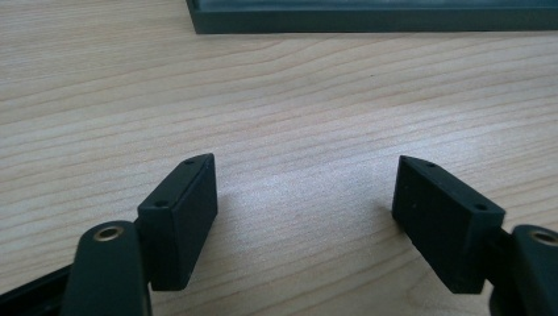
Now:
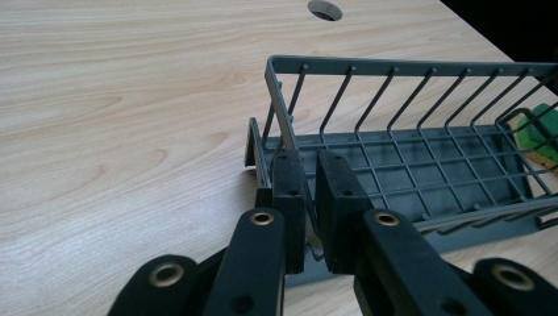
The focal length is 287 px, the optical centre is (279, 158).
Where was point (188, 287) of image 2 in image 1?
on the gripper
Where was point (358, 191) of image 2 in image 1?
on the gripper
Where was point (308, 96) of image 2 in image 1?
out of view
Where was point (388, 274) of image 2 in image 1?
on the gripper
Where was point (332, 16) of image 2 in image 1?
out of view
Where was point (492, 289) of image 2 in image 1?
on the gripper
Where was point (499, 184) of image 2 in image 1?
out of view
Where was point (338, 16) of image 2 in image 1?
out of view
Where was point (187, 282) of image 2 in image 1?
on the gripper
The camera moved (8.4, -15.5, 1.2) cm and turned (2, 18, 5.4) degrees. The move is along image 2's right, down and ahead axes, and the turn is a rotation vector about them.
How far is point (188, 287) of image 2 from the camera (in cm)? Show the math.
In image 1: it moves with the camera, so can't triangulate
Estimated depth ≈ 5.4 cm
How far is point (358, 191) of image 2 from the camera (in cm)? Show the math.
In image 1: it moves with the camera, so can't triangulate
Estimated depth ≈ 8.1 cm
